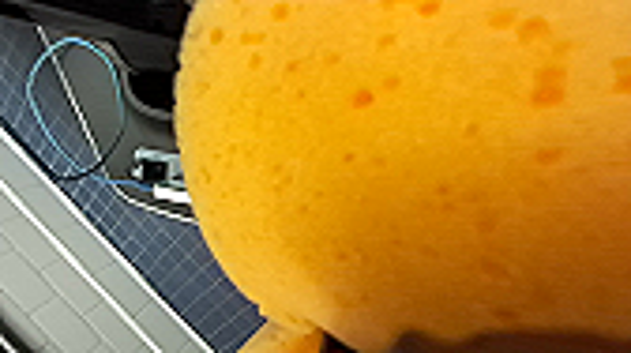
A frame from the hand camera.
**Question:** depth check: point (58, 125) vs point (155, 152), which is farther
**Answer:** point (58, 125)

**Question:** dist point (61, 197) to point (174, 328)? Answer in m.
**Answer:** 0.526 m

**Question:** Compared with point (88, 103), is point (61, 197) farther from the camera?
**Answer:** yes

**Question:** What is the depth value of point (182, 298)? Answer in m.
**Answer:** 1.003 m

